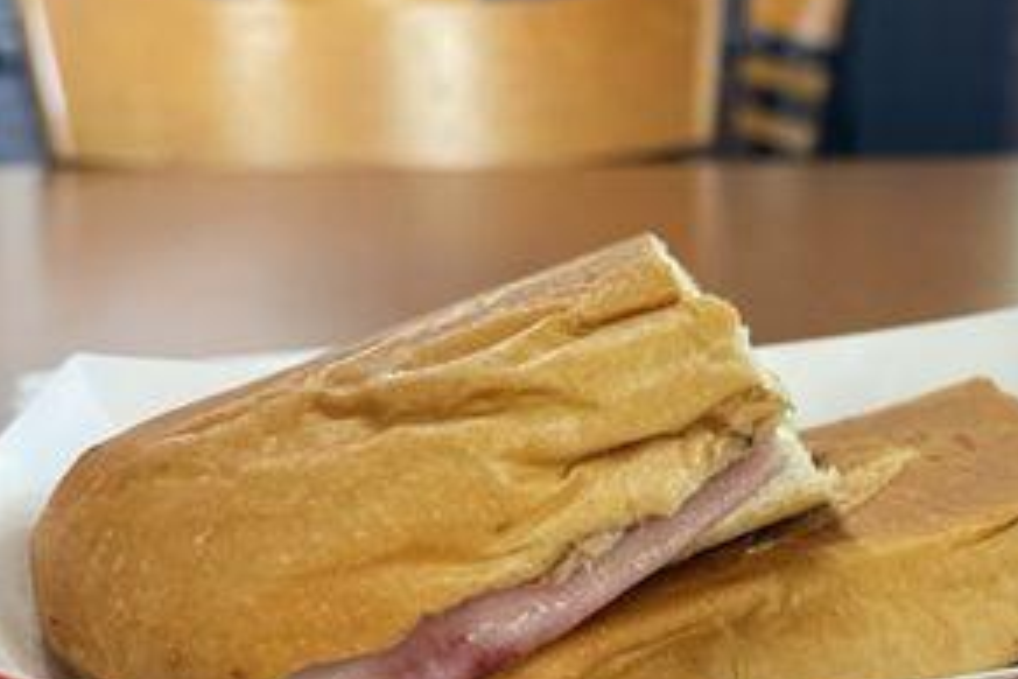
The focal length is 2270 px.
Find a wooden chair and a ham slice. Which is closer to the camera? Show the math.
Wooden chair: pixel (365, 75), depth ≈ 121.6 cm
Ham slice: pixel (512, 617), depth ≈ 38.1 cm
Comparison: 38.1 < 121.6
Answer: ham slice
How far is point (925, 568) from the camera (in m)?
0.41
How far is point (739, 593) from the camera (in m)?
0.40
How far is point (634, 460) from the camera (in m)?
0.39
